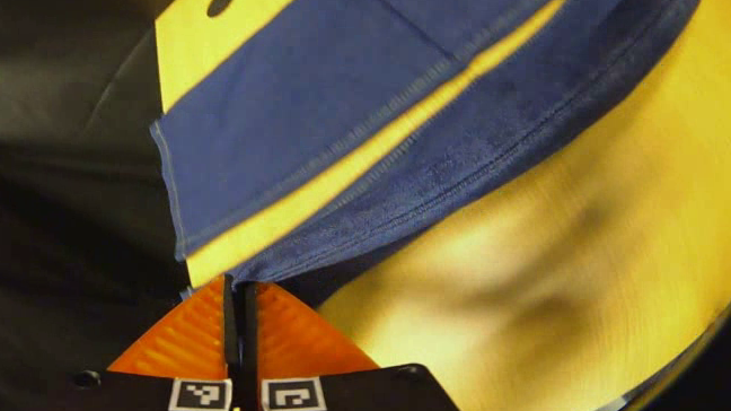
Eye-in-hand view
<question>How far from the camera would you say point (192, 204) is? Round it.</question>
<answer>Somewhere near 34 centimetres.</answer>
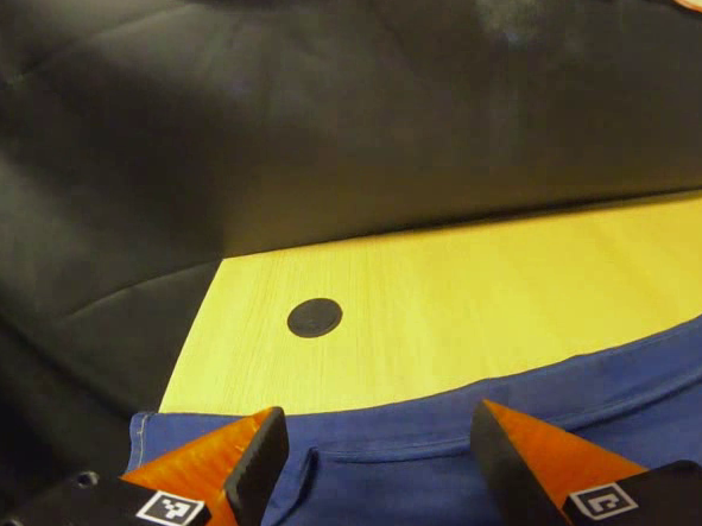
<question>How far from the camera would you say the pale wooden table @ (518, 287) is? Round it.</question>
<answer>Somewhere near 37 centimetres.</answer>
